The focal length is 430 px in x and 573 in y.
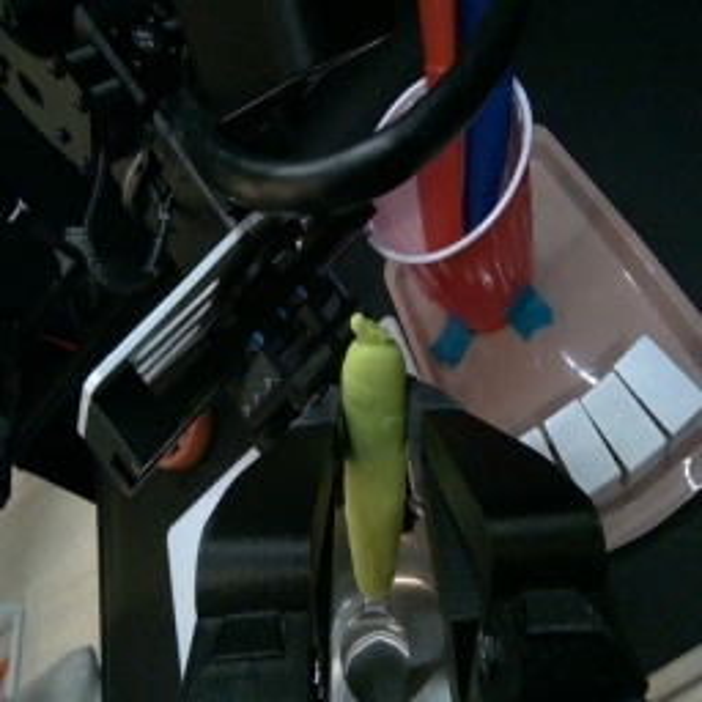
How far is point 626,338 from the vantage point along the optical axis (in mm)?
260

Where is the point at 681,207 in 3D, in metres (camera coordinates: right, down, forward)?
(0.209, -0.068, 0.271)

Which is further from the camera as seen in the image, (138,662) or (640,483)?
(138,662)

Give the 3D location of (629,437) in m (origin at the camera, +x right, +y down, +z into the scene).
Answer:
(0.138, 0.033, 0.214)

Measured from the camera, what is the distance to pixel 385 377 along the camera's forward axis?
4.83 inches

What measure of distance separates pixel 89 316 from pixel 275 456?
0.694m

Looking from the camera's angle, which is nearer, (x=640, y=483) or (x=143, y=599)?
(x=640, y=483)

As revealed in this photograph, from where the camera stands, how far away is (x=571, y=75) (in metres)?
0.343

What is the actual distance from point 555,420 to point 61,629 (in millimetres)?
1840

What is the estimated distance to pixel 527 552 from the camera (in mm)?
71

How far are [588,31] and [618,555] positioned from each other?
30.5 cm

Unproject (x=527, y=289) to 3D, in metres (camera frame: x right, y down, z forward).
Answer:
(0.117, -0.030, 0.287)

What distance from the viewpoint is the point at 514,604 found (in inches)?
2.81

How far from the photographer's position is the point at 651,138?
0.294 m

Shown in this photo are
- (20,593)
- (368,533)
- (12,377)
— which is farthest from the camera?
(20,593)

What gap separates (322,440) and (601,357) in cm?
22.9

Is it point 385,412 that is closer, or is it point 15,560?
point 385,412

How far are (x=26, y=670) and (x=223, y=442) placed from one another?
1712 millimetres

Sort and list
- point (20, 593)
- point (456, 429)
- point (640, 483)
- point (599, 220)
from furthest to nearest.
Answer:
point (20, 593)
point (599, 220)
point (640, 483)
point (456, 429)

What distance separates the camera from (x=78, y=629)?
1453 mm

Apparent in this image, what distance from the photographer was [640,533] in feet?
0.735

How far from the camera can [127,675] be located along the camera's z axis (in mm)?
402

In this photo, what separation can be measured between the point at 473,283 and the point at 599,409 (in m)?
0.083
